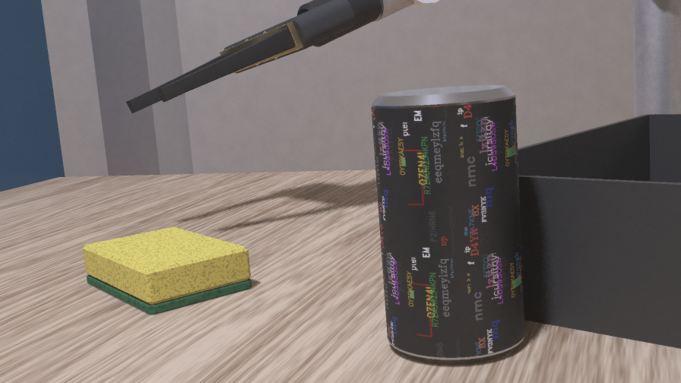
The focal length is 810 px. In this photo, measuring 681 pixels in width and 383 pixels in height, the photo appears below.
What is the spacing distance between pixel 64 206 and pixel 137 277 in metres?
0.457

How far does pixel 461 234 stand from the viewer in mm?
351

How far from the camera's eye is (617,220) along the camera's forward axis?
1.225 ft

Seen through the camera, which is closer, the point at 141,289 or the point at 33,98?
the point at 141,289

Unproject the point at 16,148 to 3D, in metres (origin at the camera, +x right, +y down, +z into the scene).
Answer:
(-0.433, -0.057, 1.081)

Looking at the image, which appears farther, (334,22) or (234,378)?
(334,22)

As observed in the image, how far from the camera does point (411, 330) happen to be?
0.367 metres

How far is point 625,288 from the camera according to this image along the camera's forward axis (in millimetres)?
376

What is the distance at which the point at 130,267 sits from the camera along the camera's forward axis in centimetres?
48.6

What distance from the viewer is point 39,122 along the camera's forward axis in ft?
3.681

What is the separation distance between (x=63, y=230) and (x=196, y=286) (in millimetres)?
317

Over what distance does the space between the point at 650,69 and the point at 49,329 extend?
54.4cm

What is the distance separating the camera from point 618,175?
24.20 inches

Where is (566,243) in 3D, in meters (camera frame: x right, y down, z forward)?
(0.110, 0.025, 0.393)

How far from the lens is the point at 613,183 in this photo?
37.1cm

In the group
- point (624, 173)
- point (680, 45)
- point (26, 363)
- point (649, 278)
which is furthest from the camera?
point (680, 45)

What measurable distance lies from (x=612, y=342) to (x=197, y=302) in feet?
0.795
